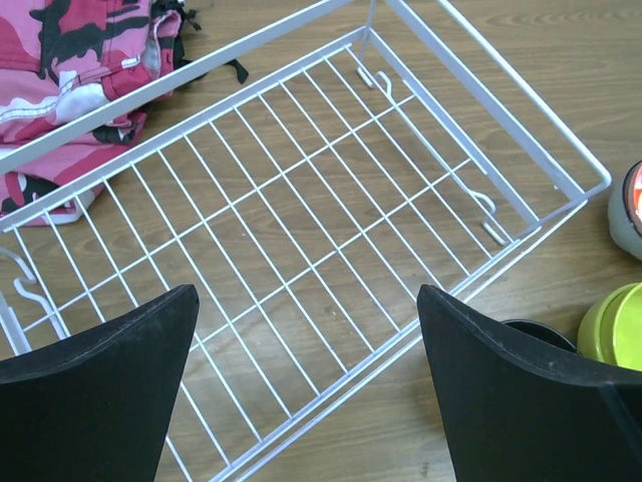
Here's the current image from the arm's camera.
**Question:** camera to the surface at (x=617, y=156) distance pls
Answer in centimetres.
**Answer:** Estimated at 43.4 cm.

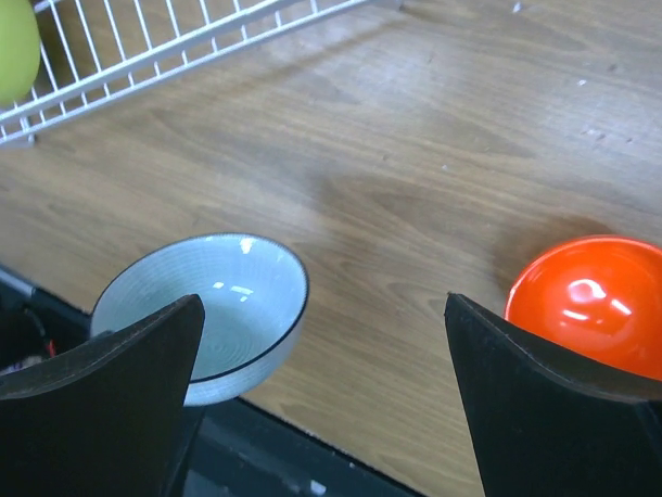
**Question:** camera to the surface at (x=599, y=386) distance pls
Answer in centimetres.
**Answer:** Estimated at 6.7 cm.

